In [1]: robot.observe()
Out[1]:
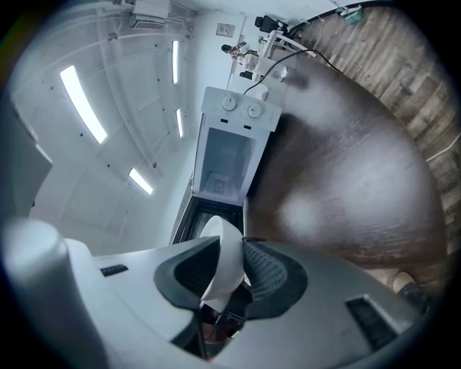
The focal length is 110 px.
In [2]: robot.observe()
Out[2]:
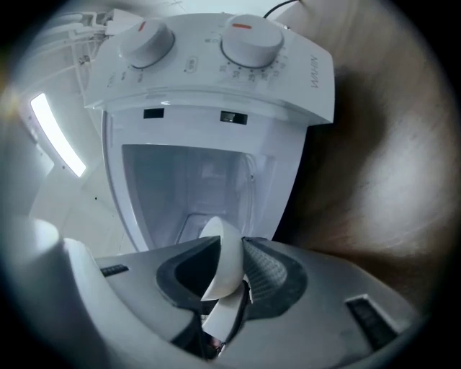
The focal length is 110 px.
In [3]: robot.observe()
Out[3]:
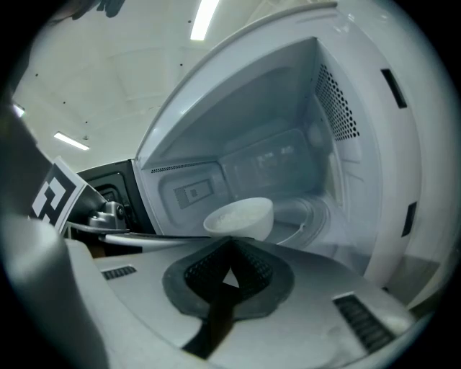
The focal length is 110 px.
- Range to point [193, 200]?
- 11 inches
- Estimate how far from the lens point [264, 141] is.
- 12 inches
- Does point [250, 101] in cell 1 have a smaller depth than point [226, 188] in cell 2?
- yep
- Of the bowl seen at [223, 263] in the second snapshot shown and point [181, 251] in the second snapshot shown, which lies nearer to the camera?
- point [181, 251] in the second snapshot shown
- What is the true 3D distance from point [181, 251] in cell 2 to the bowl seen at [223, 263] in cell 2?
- 2 inches
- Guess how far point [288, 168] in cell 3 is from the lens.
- 11 inches
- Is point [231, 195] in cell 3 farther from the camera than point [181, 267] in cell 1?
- yep
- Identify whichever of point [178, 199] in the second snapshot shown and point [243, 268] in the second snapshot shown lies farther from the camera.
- point [178, 199] in the second snapshot shown
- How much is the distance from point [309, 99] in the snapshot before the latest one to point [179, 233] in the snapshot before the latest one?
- 16 inches
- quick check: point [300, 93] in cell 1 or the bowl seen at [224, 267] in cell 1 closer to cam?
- the bowl seen at [224, 267] in cell 1
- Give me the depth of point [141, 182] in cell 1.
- 93 inches
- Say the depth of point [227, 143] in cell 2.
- 4 inches
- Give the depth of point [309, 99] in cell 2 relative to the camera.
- 3 inches
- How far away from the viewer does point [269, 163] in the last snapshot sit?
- 12 inches
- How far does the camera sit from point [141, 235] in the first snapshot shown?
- 110 inches
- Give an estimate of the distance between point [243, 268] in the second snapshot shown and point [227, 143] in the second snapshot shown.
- 5 inches
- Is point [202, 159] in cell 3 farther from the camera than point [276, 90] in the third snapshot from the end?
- nope
